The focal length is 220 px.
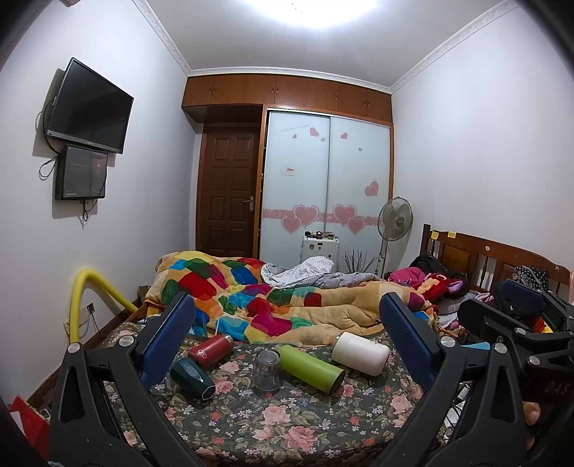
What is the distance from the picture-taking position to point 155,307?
832 millimetres

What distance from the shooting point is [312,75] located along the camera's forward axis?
2.085 metres

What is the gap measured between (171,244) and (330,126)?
89.29 inches

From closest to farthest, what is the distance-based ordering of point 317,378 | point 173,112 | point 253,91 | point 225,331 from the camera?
1. point 317,378
2. point 225,331
3. point 173,112
4. point 253,91

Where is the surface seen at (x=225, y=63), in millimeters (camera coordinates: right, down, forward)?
(-704, -1915, 1901)

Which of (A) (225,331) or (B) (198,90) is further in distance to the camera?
(B) (198,90)

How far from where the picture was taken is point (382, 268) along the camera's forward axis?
221.4cm

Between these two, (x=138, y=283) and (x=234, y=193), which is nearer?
(x=138, y=283)

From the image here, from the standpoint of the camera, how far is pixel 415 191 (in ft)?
6.192

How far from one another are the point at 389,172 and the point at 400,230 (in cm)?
81.7

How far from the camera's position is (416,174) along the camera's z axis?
1855 millimetres

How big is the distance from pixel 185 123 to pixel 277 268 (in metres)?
2.216

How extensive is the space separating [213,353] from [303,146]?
7.302 ft

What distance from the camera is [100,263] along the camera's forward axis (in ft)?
3.524

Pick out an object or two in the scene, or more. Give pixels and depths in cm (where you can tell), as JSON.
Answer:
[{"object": "bed", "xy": [287, 424]}, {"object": "plush patchwork blanket", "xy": [252, 290], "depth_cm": 105.4}]

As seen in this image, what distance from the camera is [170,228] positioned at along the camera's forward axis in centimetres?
229.9

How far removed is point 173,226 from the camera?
2375mm

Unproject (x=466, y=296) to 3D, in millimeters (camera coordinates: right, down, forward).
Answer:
(1101, 399, 977)
